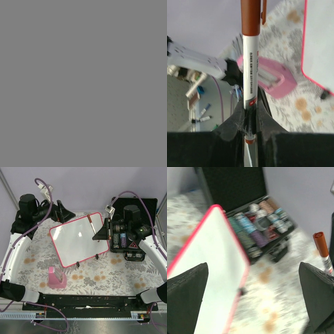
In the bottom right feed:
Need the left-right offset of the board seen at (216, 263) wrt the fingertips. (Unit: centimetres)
left: 9.6cm

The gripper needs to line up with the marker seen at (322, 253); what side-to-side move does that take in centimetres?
right: 8.9cm

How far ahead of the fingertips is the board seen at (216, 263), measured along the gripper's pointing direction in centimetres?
14.3cm

